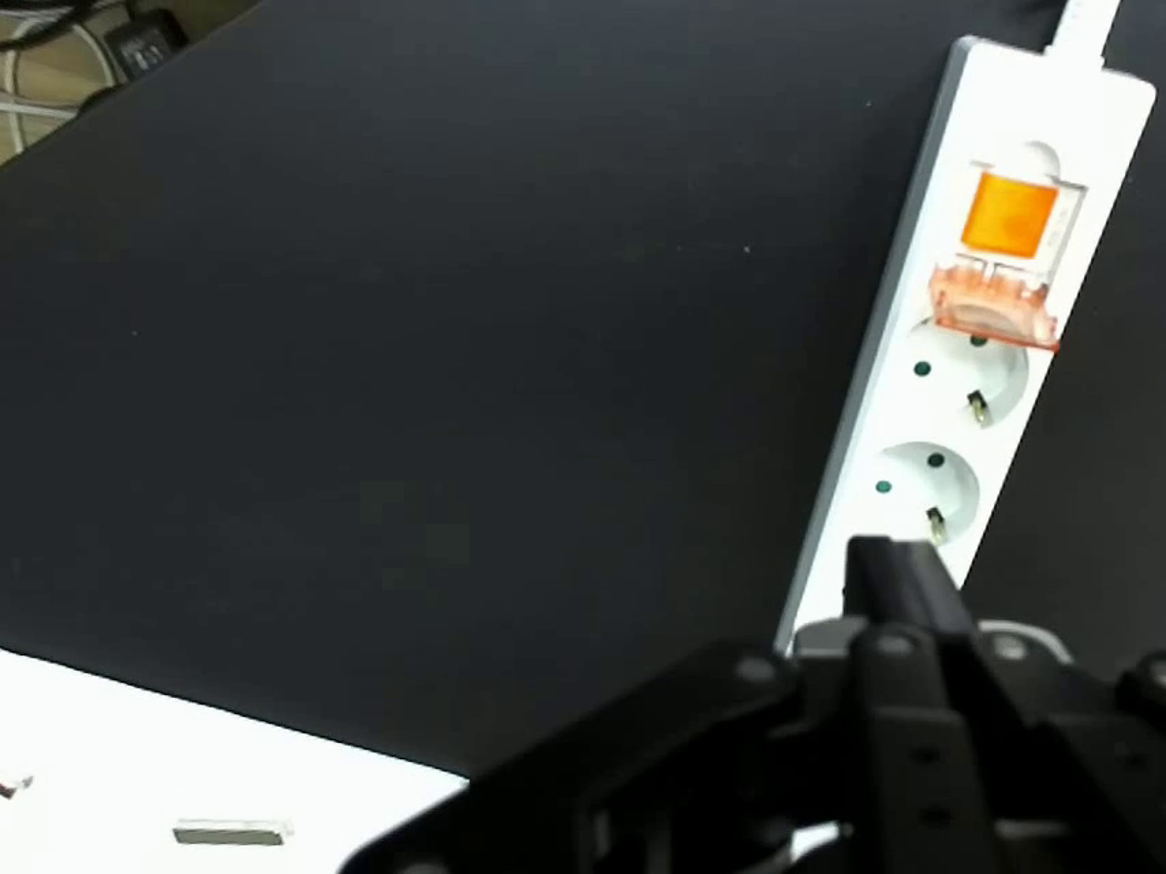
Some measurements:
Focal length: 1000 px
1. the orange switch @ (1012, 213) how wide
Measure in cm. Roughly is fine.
About 2cm across.
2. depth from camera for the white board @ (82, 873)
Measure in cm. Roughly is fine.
Approximately 47cm.
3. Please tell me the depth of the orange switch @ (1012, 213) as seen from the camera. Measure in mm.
Approximately 273mm.
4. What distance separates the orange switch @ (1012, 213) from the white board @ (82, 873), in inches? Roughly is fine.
The distance is about 20in.
